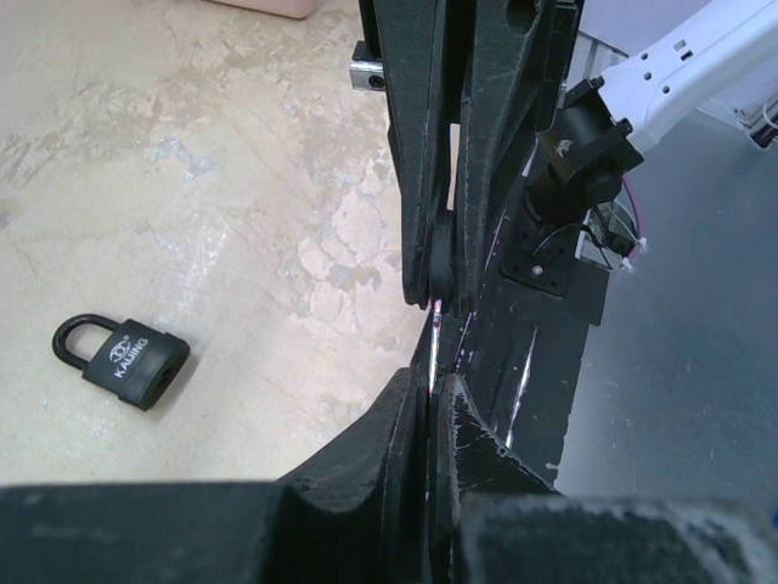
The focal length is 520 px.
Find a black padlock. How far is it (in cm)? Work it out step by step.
Pixel: (135, 364)
Edge pixels: (61, 325), (171, 380)
Size in the image = sqrt((171 - 61)**2 + (380 - 325)**2) = 123 px
Real size ~ 9.2 cm
Depth = focal length * real size / size in the image = 520 * 9.2 / 123 = 38.9 cm
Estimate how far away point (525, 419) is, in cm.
45.7
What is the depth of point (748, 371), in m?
0.543
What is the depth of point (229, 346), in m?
0.424
